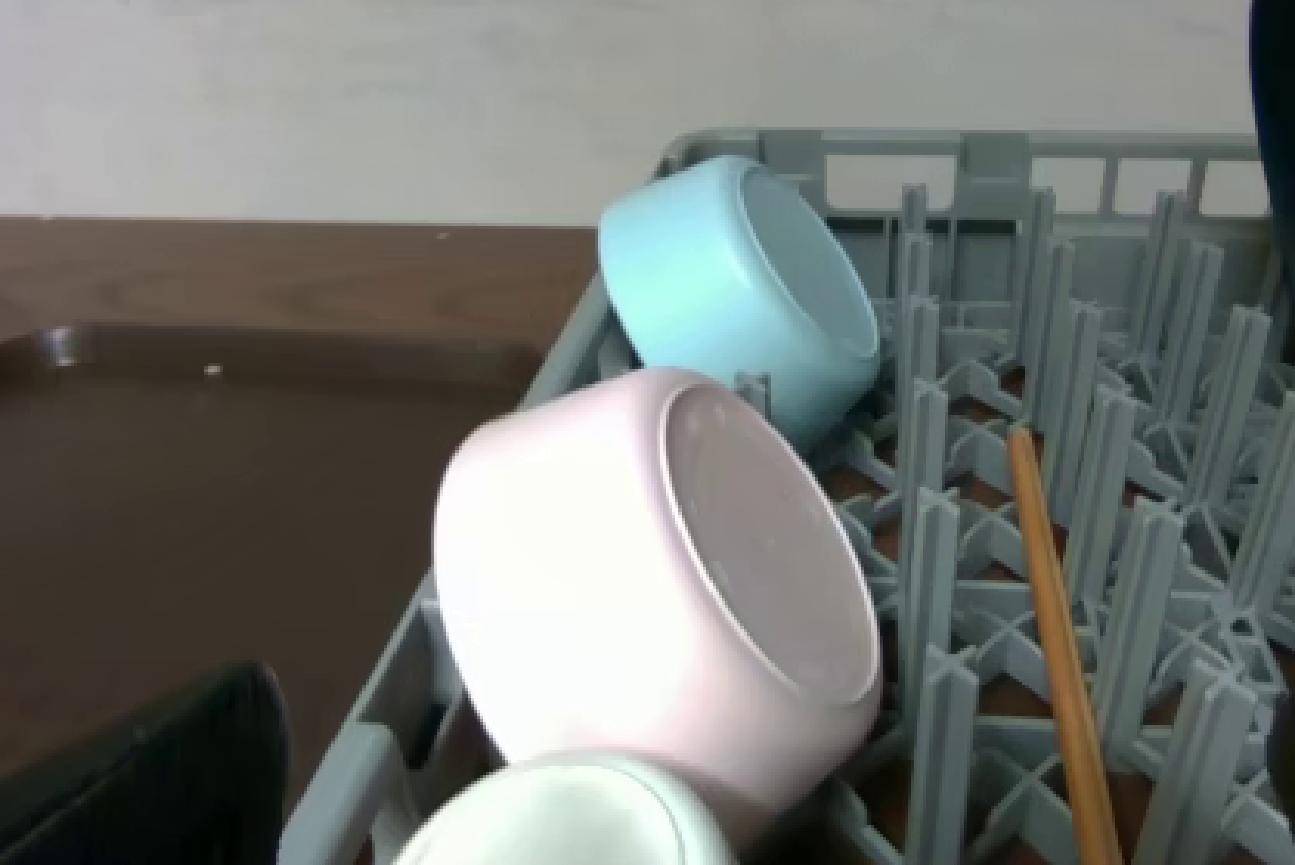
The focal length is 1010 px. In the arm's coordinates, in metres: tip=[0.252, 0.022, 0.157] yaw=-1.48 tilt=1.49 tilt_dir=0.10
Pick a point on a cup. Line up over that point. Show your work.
Cup: pixel (559, 857)
Going straight down, the gripper lands: below the image
Offset right in the image: about -0.035 m
Offset up in the image: about 0.034 m
Image right, in the arm's axes = (cos(yaw), sin(yaw)) = (cos(-1.48), sin(-1.48)) = (0.091, -0.996)
Image up, in the arm's axes = (-sin(yaw), cos(yaw)) = (0.996, 0.091)
Move = offset right * image right + offset up * image up = -0.035 * (0.091, -0.996) + 0.034 * (0.996, 0.091) = (0.031, 0.038) m
Target = tip + move = (0.252, 0.022) + (0.031, 0.038) = (0.283, 0.060) m
Distance to move = sqrt(0.031^2 + 0.038^2) = 0.049 m
Lined up before the move (within 0.02 m)? 0.049 >= 0.02, so no
